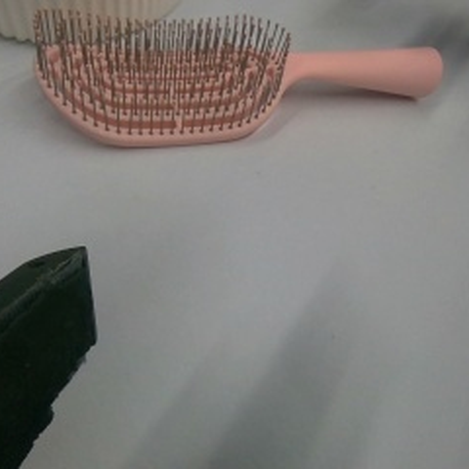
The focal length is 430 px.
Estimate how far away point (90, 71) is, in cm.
20.6
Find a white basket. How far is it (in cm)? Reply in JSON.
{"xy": [12, 20], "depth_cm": 21.4}
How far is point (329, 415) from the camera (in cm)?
14.6
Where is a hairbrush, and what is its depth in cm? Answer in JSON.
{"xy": [169, 83], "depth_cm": 21.7}
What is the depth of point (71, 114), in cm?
18.8
